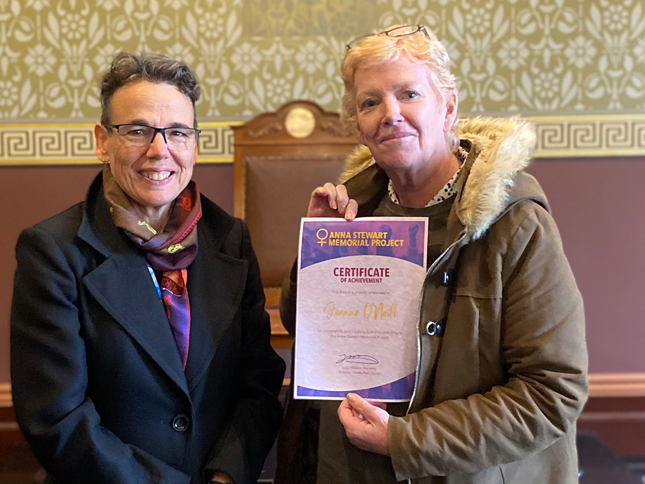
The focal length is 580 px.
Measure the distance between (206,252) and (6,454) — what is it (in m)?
1.83

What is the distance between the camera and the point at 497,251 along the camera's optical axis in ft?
3.47

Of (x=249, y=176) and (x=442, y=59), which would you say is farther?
(x=249, y=176)

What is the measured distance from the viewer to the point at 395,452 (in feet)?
3.38

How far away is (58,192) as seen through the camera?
2625 mm

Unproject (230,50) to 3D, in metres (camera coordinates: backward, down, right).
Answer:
(-2.57, -0.85, -0.41)

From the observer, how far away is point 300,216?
2.41 meters

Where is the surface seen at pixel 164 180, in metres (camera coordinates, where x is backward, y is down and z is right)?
(-1.17, -0.12, -0.32)

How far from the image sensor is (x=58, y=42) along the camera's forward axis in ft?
8.38

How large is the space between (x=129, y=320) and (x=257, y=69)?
173cm

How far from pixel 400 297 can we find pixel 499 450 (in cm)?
32

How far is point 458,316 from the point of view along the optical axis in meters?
1.08

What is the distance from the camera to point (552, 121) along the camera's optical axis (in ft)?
8.50

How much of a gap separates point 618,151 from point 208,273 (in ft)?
6.97

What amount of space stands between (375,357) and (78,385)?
1.82 ft

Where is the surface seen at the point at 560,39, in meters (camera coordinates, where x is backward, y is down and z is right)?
(-2.56, -0.89, 1.05)

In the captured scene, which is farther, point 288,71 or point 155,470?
point 288,71

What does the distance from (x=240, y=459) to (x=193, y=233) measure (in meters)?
0.47

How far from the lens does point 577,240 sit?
2.64m

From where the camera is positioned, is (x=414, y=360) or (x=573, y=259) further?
(x=573, y=259)

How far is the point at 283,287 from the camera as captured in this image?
1.47 meters
